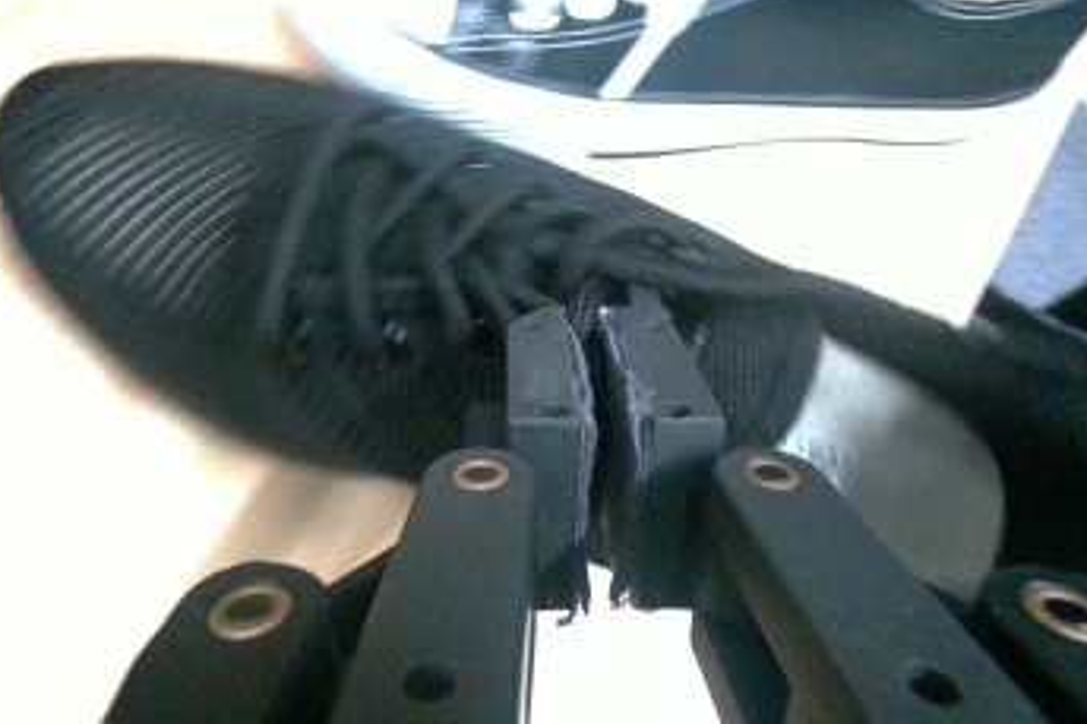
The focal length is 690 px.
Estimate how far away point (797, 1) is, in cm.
19.4
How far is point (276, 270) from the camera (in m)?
0.157
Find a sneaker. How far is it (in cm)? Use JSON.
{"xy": [620, 58], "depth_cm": 19.8}
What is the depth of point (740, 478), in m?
0.074
